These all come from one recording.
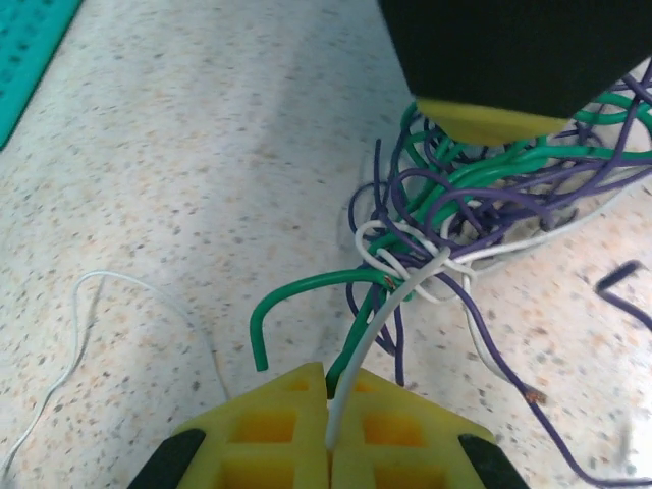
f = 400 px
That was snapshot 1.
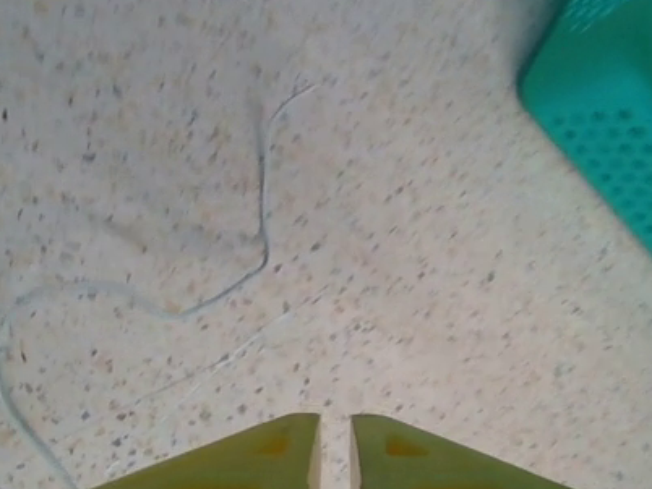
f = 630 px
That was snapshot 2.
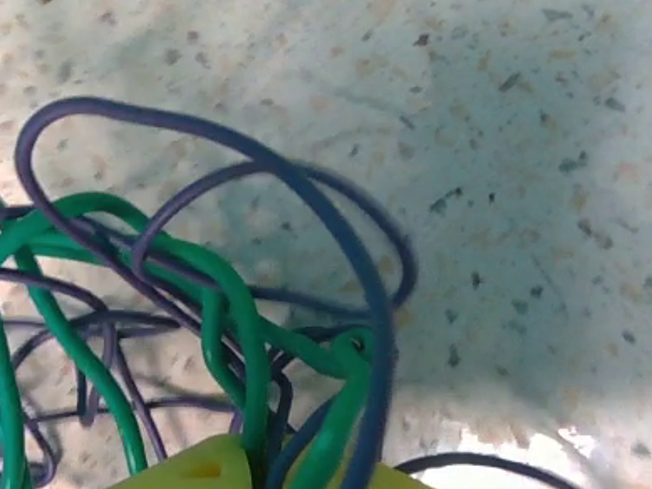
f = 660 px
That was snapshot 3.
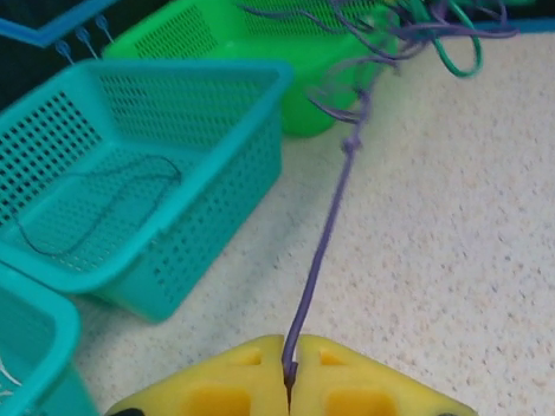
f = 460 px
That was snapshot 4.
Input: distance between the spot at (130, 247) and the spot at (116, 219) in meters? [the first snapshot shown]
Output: 0.020 meters
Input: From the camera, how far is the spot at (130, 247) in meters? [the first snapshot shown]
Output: 0.192 meters
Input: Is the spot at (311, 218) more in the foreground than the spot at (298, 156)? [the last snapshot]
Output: Yes
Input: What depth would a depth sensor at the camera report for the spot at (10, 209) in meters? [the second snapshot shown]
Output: 0.200 meters
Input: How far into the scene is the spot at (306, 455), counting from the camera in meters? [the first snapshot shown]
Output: 0.058 meters
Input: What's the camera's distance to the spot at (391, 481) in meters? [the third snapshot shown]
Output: 0.077 meters
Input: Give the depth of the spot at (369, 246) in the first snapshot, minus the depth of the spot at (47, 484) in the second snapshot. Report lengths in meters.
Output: -0.052 meters
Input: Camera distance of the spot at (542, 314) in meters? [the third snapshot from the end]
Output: 0.316 meters
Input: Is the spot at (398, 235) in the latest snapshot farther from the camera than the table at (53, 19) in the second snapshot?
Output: Yes
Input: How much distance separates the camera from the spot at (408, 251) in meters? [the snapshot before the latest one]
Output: 0.102 meters
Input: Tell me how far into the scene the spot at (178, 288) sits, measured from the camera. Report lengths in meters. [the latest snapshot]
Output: 0.362 meters
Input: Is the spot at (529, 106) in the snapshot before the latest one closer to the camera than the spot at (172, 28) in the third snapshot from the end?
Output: Yes
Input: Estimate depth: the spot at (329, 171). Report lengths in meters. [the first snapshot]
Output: 0.168 meters
